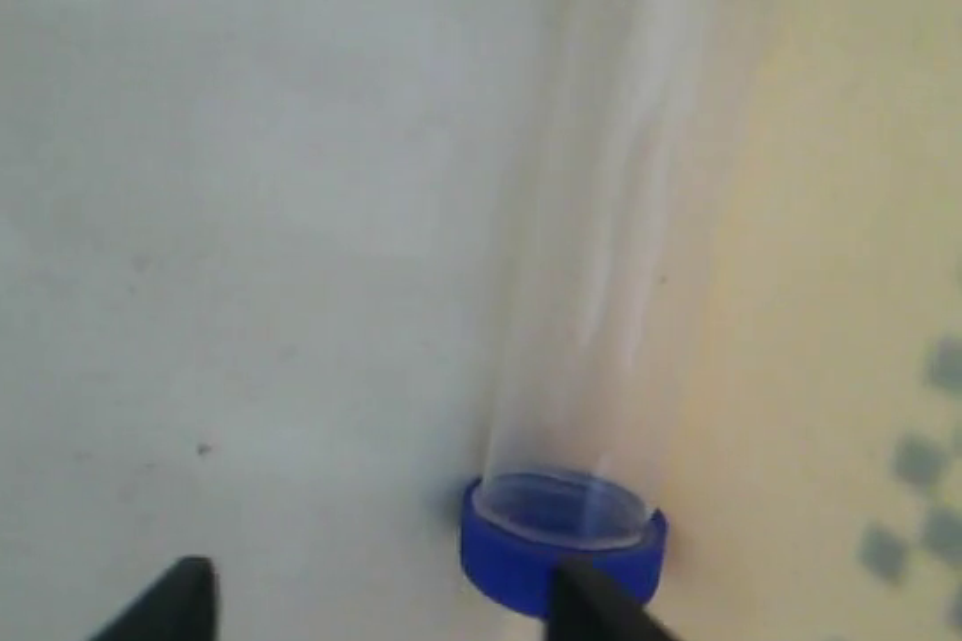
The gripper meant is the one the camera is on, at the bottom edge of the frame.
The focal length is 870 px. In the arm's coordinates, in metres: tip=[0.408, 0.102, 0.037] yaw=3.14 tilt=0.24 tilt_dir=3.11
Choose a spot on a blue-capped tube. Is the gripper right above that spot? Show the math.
Blue-capped tube: at (568, 542)
Where the gripper would land: (331, 485)
Offset right in the picture ~ 0.036 m
Offset up in the picture ~ -0.003 m
Picture right, in the arm's axes = (cos(yaw), sin(yaw)) = (cos(3.14), sin(3.14)) = (-1.000, 0.002)
Picture up, in the arm's axes = (-sin(yaw), cos(yaw)) = (-0.002, -1.000)
Move = offset right * picture right + offset up * picture up = 0.036 * (-1.000, 0.002) + (-0.003) * (-0.002, -1.000) = (-0.036, 0.003) m
New position = tip + move = (0.408, 0.102) + (-0.036, 0.003) = (0.372, 0.105) m
Distance to move = sqrt((-0.036)**2 + 0.003**2) = 0.036 m
Lined up (within 0.02 m)? 0.036 >= 0.02, so no
